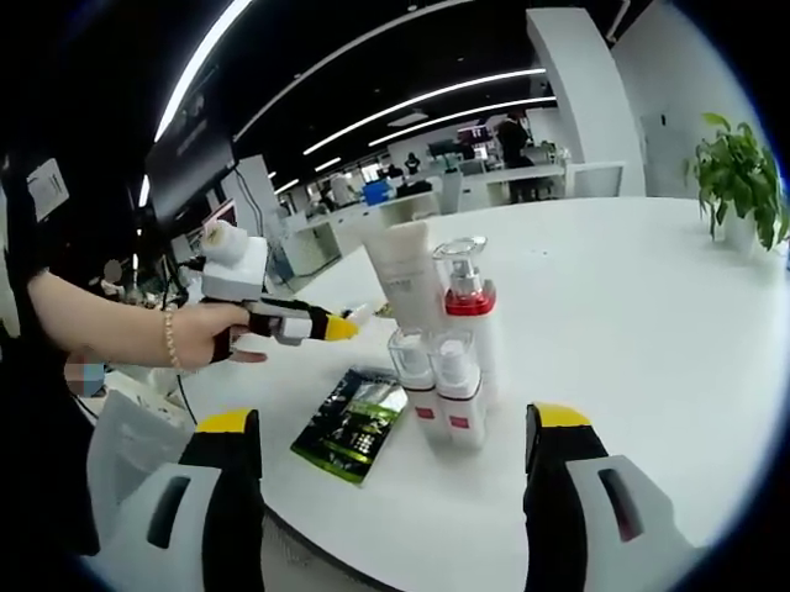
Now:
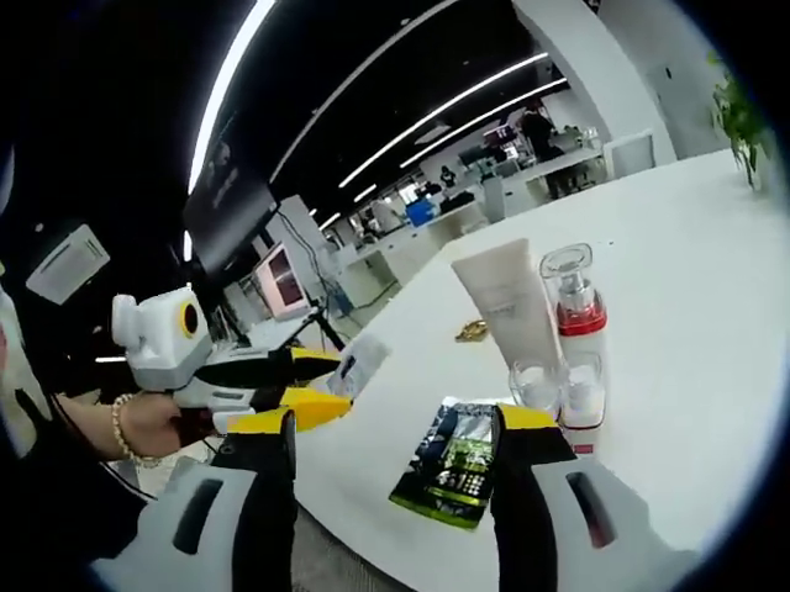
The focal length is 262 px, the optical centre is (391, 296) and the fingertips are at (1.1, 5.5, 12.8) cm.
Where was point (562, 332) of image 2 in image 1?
[448, 310]
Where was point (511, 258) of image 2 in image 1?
[411, 238]
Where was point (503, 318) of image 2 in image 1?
[398, 291]
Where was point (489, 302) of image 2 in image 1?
[388, 275]
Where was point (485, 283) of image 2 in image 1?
[387, 257]
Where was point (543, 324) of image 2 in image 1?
[434, 302]
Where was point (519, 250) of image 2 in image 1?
[419, 233]
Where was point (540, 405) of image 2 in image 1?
[417, 369]
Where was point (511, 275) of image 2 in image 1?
[409, 254]
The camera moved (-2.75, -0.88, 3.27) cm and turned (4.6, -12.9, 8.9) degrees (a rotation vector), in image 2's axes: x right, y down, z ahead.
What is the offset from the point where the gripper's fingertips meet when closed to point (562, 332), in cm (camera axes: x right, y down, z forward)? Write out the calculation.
Same point in image 1: (448, 310)
Lens distortion: too large to triangulate
Depth by eye ≈ 14.9 cm
Right of the camera ≈ 11.6 cm
Down from the camera ≈ 2.4 cm
From the fingertips = (right, down, depth) - fingertips = (11.6, 2.4, 14.9) - (1.1, 5.5, 12.8) = (10.5, -3.1, 2.1) cm
Would closing now pinch that exact spot? no
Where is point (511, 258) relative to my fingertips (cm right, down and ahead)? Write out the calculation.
Same point in image 1: (411, 238)
Lens distortion: too large to triangulate
Depth by eye ≈ 16.1 cm
Right of the camera ≈ 8.0 cm
Down from the camera ≈ -2.6 cm
From the fingertips = (right, down, depth) - fingertips = (8.0, -2.6, 16.1) - (1.1, 5.5, 12.8) = (6.9, -8.1, 3.3) cm
Would closing now pinch that exact spot? no
